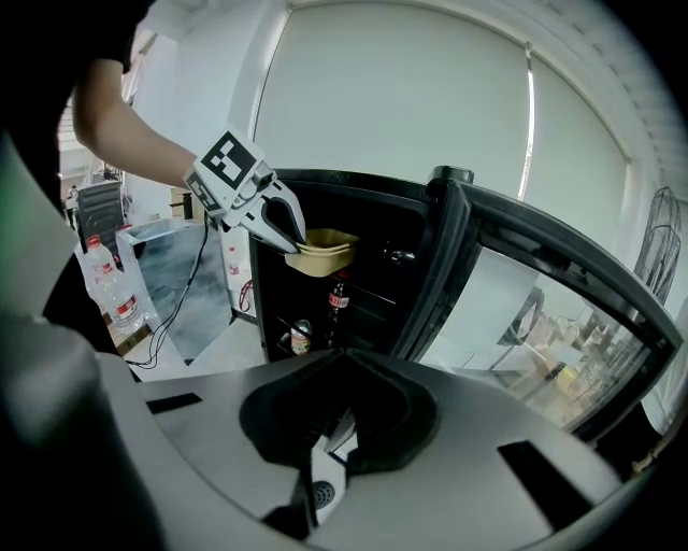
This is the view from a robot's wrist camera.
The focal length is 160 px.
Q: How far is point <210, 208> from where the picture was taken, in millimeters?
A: 166
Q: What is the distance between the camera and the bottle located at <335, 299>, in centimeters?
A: 44.4
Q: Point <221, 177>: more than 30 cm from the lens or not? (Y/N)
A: N
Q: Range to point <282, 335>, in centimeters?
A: 54.5
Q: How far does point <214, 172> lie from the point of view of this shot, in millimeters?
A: 132
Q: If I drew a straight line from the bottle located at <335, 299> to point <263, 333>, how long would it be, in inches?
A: 10.3
